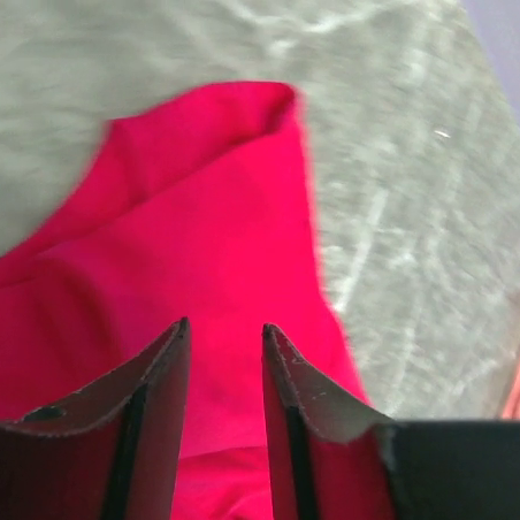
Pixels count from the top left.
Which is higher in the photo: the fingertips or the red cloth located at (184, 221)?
the red cloth located at (184, 221)
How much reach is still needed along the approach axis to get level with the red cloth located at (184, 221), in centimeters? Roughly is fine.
approx. 9 cm
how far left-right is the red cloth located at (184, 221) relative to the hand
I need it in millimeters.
26 mm to the left
